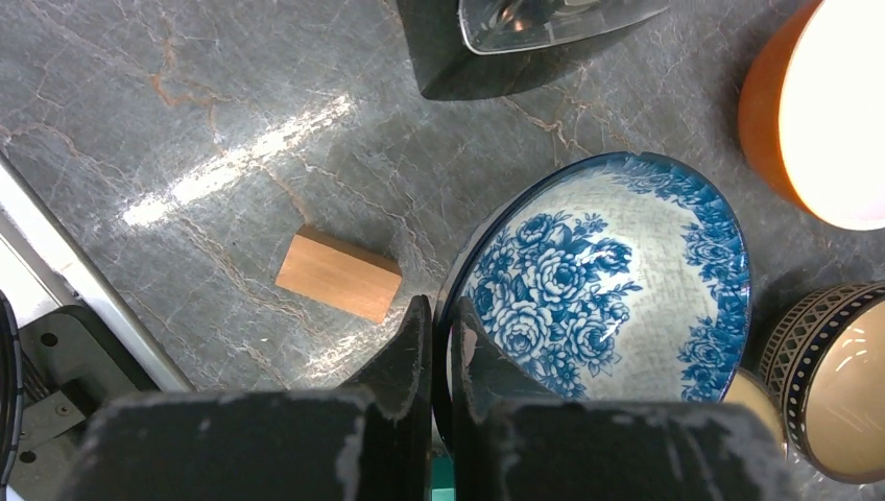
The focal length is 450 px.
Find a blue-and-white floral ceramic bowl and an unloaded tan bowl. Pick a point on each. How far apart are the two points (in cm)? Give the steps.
Blue-and-white floral ceramic bowl: pixel (600, 271), depth ≈ 17.6 cm
Unloaded tan bowl: pixel (821, 365), depth ≈ 22.0 cm
Difference across the image ≈ 13.4 cm
Depth difference = 22.0 - 17.6 = 4.4 cm
Distance = sqrt(difference across the image^2 + depth difference^2) = sqrt(13.4^2 + 4.4^2) = 14.1 cm
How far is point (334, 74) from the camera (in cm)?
20.0
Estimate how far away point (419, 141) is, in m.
0.214
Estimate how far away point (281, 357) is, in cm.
22.3
